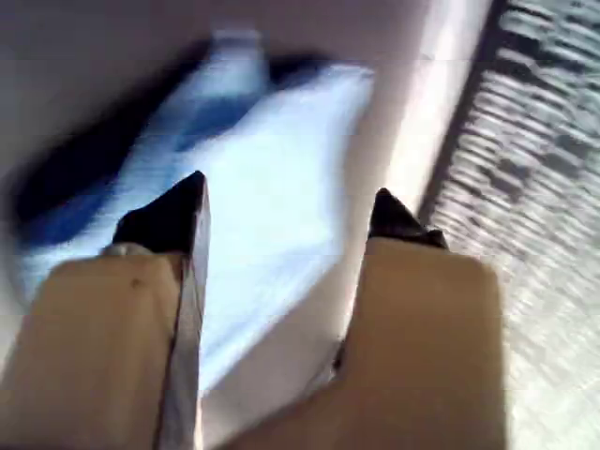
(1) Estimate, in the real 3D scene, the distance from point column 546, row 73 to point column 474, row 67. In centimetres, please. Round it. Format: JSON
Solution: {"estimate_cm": 7}
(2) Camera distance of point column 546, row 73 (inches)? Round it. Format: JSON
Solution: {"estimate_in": 20}
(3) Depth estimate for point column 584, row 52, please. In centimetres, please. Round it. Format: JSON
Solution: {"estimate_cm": 48}
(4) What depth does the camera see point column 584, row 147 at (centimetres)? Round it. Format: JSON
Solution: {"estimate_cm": 53}
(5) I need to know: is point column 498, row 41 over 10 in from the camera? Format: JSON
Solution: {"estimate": true}
